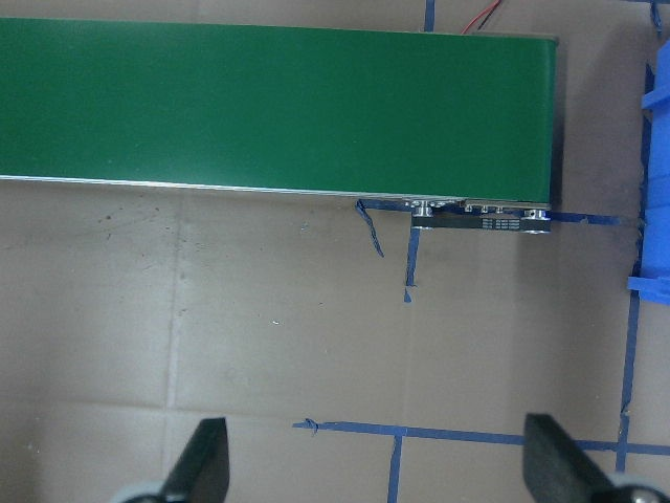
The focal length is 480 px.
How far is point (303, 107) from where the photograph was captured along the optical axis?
451 mm

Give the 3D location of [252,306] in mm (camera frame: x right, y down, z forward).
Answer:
(-95, 63, 523)

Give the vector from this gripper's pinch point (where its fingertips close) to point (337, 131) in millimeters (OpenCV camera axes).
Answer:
(-14, -169, 290)

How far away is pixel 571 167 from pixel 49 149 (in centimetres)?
52.1

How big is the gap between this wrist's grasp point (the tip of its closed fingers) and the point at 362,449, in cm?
39.5

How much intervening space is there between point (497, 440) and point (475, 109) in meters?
0.34

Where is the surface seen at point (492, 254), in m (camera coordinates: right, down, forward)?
(0.162, 0.006, 0.517)

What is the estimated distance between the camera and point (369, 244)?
520 millimetres

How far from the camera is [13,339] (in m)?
0.53

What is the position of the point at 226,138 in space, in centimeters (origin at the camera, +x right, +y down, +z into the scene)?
(-10.7, -10.2, 45.1)

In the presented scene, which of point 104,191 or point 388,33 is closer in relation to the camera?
point 388,33

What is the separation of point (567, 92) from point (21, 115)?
0.55m

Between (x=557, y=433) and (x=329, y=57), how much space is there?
399 mm

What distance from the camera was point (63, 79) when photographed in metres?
0.45

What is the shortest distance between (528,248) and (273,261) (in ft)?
0.89

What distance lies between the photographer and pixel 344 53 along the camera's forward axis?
450mm

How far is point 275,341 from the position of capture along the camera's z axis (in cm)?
52.3

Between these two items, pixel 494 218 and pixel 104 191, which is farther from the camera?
pixel 104 191

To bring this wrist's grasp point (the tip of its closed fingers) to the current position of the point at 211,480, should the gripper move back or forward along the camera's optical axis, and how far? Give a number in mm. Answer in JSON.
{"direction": "back", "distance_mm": 32}

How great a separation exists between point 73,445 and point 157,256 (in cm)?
22.8

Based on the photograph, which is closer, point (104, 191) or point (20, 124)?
point (20, 124)

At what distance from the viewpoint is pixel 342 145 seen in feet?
1.48

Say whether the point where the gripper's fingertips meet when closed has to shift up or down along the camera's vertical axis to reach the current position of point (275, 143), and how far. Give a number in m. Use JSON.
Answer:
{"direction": "up", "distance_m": 0.158}

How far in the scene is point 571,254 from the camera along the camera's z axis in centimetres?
51.6

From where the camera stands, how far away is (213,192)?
522 millimetres
